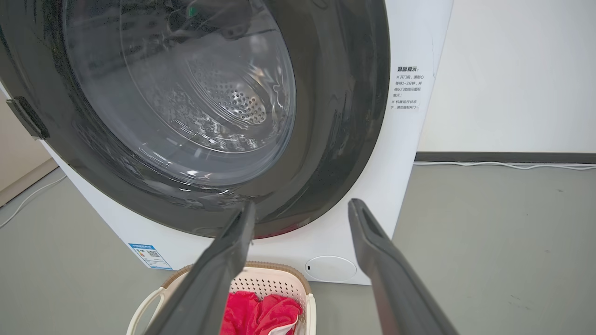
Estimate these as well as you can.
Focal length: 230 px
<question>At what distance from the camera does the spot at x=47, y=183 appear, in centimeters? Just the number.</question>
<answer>106.3</answer>
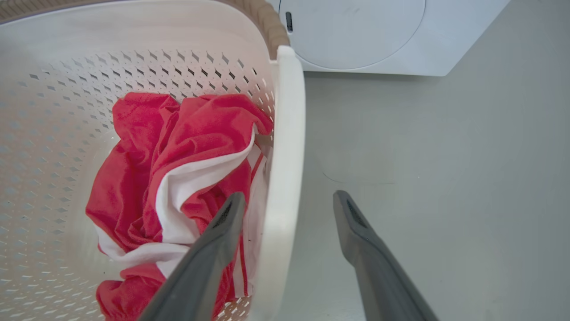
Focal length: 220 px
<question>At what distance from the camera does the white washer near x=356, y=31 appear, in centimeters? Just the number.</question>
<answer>19.6</answer>
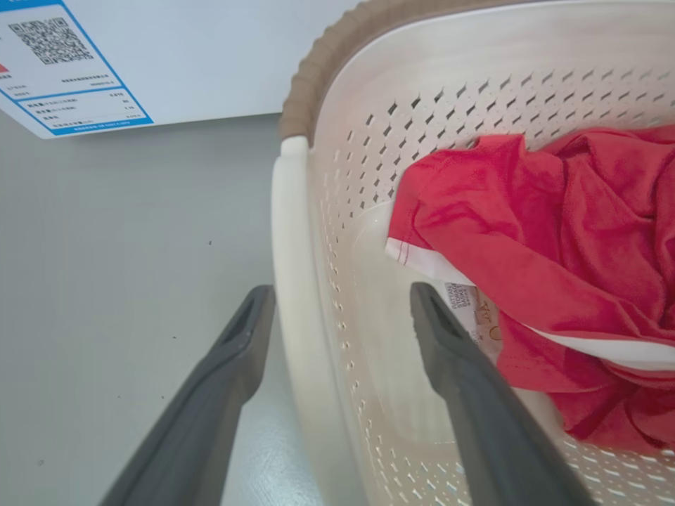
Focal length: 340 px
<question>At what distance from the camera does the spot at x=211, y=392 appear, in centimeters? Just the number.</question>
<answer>7.1</answer>
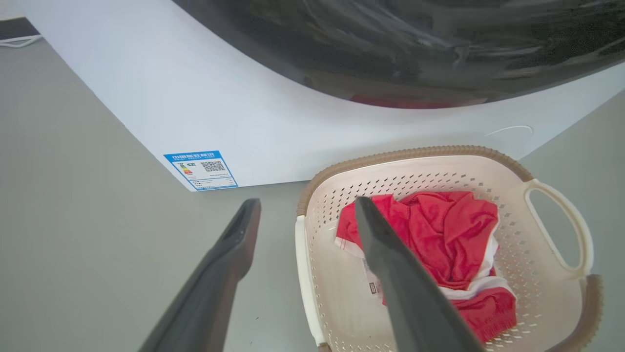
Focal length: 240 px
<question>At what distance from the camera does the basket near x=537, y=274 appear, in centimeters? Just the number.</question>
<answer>27.8</answer>
